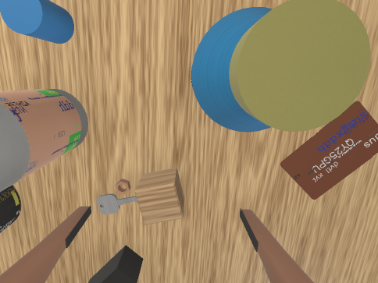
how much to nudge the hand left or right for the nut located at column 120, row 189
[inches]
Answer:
Left by 2.0 in
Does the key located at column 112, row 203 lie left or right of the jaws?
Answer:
Left
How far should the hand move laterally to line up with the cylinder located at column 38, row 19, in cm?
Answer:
Left by 8.7 cm
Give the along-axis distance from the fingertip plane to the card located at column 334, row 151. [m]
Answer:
About 0.086 m
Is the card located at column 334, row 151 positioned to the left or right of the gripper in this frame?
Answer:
Right
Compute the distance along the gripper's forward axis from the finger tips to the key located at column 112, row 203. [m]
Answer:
About 0.094 m
